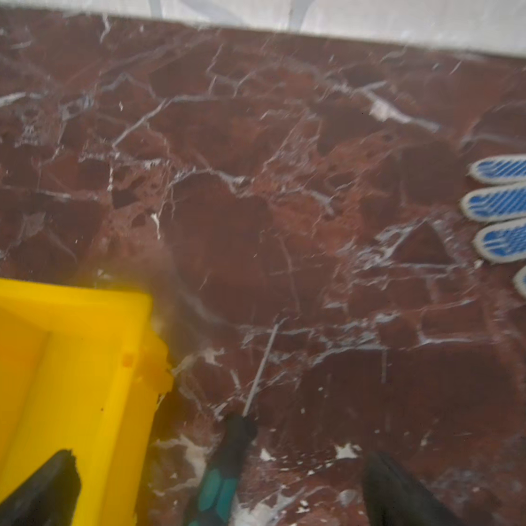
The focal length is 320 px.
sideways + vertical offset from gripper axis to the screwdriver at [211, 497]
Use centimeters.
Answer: left 0.6 cm, then down 9.3 cm
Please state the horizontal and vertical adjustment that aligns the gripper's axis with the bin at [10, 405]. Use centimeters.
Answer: left 15.3 cm, then down 8.7 cm
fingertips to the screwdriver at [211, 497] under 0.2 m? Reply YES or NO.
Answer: YES
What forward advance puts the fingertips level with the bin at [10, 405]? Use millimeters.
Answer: 103 mm
